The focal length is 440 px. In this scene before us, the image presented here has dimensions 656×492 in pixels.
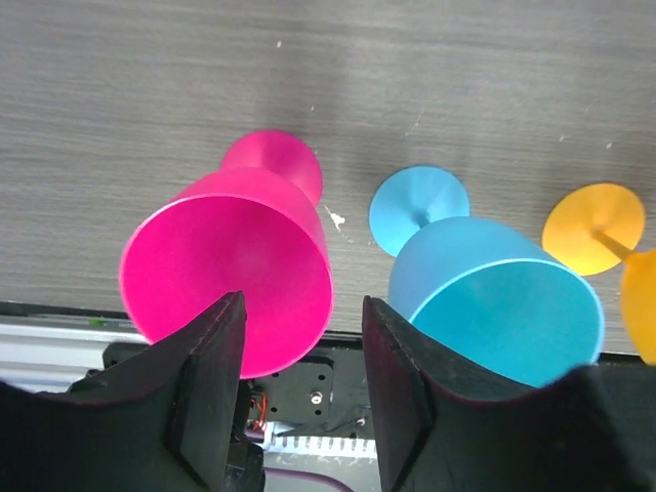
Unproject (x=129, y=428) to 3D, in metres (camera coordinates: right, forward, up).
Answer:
(-0.025, 0.054, -0.023)

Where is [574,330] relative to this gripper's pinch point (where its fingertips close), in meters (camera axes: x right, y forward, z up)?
(0.116, 0.045, -0.018)

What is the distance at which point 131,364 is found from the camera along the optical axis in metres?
0.085

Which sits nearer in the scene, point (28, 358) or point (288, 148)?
point (288, 148)

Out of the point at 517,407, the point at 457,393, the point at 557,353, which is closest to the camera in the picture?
the point at 517,407

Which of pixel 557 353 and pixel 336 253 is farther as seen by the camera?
pixel 336 253

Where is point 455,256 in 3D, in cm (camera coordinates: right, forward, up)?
(5.2, 18.4, -0.4)

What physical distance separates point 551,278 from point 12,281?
0.390m

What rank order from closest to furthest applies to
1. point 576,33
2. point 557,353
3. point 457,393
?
point 457,393
point 557,353
point 576,33

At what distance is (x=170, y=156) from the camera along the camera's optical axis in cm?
31.3

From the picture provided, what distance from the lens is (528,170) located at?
32.3 centimetres

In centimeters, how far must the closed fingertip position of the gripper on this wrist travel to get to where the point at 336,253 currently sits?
19.9

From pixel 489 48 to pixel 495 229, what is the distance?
15.0 centimetres

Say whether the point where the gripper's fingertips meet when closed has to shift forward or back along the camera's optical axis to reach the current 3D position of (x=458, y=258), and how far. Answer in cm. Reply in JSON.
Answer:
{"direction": "forward", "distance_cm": 3.2}

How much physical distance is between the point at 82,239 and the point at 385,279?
0.792 ft

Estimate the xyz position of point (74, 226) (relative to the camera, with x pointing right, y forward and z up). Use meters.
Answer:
(-0.197, 0.333, 0.016)

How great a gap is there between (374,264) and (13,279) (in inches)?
11.62

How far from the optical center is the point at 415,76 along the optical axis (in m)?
0.295

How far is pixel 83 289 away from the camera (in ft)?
1.166

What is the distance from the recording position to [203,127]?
1.002ft

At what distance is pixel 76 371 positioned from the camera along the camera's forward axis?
383mm

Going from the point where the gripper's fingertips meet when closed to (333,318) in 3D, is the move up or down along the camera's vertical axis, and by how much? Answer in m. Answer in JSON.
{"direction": "down", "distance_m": 0.041}

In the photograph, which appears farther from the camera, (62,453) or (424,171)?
(424,171)

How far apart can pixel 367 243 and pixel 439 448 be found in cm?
28.2

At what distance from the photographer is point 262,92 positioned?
0.297 m

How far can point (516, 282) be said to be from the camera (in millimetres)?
231

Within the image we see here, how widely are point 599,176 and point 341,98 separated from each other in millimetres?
195
